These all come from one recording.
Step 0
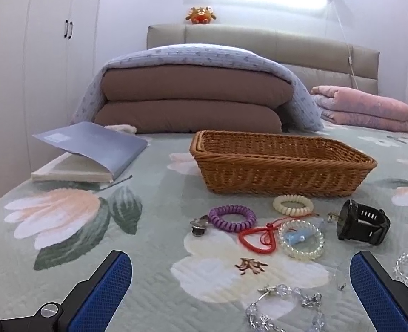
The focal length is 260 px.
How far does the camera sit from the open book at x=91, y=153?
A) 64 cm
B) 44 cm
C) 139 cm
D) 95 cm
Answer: B) 44 cm
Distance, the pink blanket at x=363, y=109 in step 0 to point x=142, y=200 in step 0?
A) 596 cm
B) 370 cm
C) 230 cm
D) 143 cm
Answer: D) 143 cm
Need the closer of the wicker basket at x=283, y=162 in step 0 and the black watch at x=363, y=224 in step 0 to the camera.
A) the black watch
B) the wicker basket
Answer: A) the black watch
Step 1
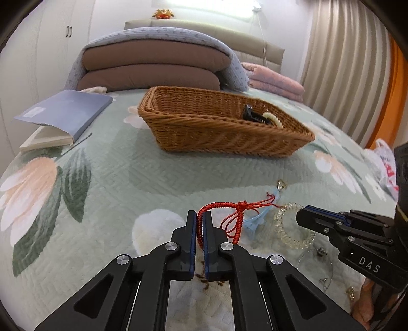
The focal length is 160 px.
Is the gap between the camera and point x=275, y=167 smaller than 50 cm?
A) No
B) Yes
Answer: B) Yes
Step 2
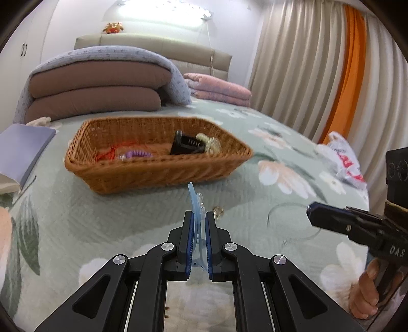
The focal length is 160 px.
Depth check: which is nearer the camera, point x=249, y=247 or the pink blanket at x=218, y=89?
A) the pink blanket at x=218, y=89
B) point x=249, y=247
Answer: B) point x=249, y=247
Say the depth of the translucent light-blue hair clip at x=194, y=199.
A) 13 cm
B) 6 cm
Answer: A) 13 cm
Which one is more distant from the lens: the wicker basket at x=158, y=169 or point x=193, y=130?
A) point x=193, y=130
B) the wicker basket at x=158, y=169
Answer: A) point x=193, y=130
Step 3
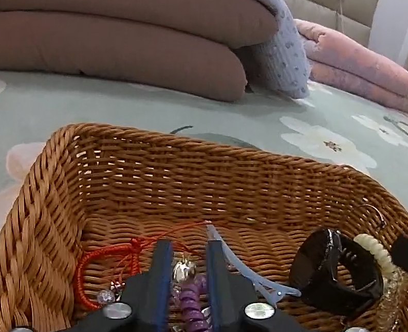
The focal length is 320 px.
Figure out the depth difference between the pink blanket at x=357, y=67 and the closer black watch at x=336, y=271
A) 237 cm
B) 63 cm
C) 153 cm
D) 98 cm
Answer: D) 98 cm
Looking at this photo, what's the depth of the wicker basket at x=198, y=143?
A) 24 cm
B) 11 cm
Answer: A) 24 cm
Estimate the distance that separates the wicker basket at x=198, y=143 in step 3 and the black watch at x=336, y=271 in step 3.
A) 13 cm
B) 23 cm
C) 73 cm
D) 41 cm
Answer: A) 13 cm
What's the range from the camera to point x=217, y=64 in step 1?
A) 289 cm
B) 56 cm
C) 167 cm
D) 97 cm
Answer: B) 56 cm
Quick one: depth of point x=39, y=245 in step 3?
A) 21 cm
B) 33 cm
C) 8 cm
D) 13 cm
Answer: D) 13 cm
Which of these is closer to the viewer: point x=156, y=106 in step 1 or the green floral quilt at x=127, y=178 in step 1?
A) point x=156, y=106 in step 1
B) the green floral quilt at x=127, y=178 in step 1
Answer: B) the green floral quilt at x=127, y=178 in step 1
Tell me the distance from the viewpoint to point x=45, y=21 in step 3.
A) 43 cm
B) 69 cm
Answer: A) 43 cm
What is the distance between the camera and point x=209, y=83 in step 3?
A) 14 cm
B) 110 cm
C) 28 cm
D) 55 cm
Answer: D) 55 cm
